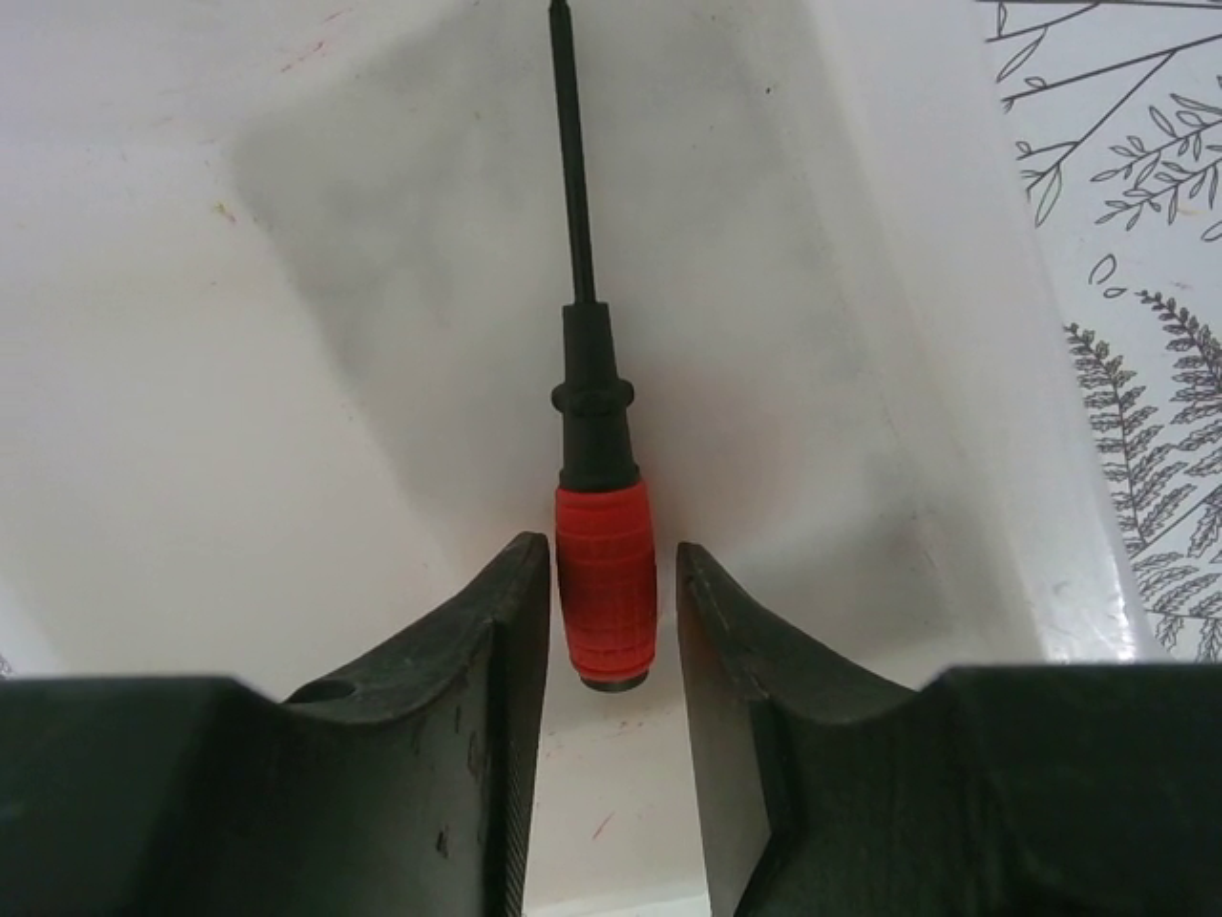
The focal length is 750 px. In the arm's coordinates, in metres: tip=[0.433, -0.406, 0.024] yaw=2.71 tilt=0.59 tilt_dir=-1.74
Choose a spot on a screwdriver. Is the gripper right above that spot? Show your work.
Screwdriver: pixel (594, 411)
Spot straight below the gripper: (609, 554)
Gap right in the image ≈ 0.000 m
Gap up in the image ≈ 0.032 m
Image right, in the arm's axes = (cos(yaw), sin(yaw)) = (cos(2.71), sin(2.71)) = (-0.908, 0.418)
Image up, in the arm's axes = (-sin(yaw), cos(yaw)) = (-0.418, -0.908)
Move = gap right · image right + gap up · image up = 0.000 · (-0.908, 0.418) + 0.032 · (-0.418, -0.908) = (-0.013, -0.029) m
Goal = tip + move = (0.433, -0.406) + (-0.013, -0.029) = (0.420, -0.435) m
Distance to move = √((-0.013)² + (-0.029)²) = 0.032 m
Lined up (within 0.02 m)? 0.032 ≥ 0.02, so no
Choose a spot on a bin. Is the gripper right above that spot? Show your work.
Bin: pixel (230, 383)
Spot straight below the gripper: (609, 554)
Gap right in the image ≈ -0.085 m
Gap up in the image ≈ 0.031 m
Image right, in the arm's axes = (cos(yaw), sin(yaw)) = (cos(2.71), sin(2.71)) = (-0.908, 0.418)
Image up, in the arm's axes = (-sin(yaw), cos(yaw)) = (-0.418, -0.908)
Move = gap right · image right + gap up · image up = -0.085 · (-0.908, 0.418) + 0.031 · (-0.418, -0.908) = (0.064, -0.064) m
Goal = tip + move = (0.433, -0.406) + (0.064, -0.064) = (0.497, -0.470) m
Distance to move = √(0.064² + (-0.064)²) = 0.091 m
Lined up (within 0.02 m)? 0.091 ≥ 0.02, so no
